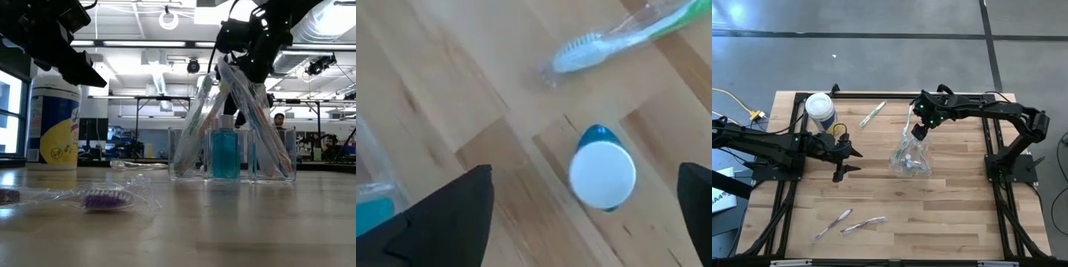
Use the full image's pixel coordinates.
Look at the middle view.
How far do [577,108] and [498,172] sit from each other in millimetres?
60

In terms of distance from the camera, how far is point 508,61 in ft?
0.736

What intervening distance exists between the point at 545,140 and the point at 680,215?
87 mm

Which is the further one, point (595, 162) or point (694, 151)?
point (694, 151)

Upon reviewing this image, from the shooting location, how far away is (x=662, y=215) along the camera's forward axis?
8.11 inches

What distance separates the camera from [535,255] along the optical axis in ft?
0.721

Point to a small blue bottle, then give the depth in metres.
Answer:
[601, 174], 0.124 metres

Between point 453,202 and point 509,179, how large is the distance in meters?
0.143

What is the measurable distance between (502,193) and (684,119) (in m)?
0.114

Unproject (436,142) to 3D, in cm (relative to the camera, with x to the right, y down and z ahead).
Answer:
(-5.9, 0.5, 23.3)

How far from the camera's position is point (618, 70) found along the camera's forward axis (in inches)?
8.32

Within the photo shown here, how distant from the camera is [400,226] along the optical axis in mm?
71

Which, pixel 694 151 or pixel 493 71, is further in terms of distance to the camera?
pixel 493 71

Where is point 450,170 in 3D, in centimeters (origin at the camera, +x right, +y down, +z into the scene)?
(-5.0, 2.2, 23.1)

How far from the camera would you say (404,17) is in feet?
0.781

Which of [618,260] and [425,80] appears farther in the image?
[425,80]

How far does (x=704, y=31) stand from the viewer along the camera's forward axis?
0.202 meters

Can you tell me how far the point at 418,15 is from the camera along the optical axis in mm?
236
